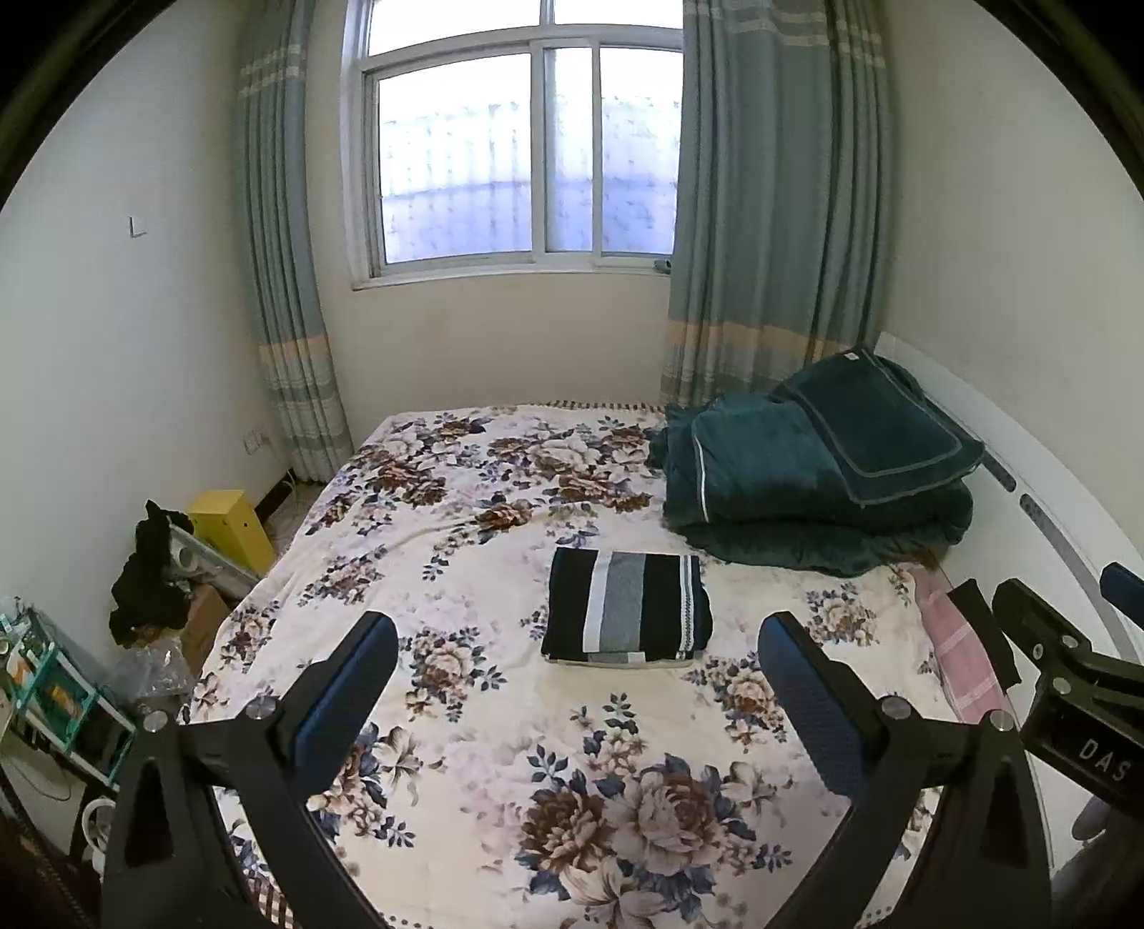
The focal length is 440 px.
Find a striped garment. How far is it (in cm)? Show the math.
Pixel: (617, 607)
Edge pixels: (549, 604), (710, 614)
Apparent size = √((710 − 549)² + (614 − 604)²) = 161 px
Physical size ≈ 28.0 cm
Distance from the camera = focal length × physical size / apparent size = 440 × 28.0 / 161 = 76.5 cm
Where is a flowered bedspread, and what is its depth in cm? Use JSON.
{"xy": [506, 788], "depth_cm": 53.4}
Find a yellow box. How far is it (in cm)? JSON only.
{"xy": [224, 520], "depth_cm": 121.8}
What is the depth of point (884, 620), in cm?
76.3
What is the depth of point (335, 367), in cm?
170.7
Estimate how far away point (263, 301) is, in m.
1.384
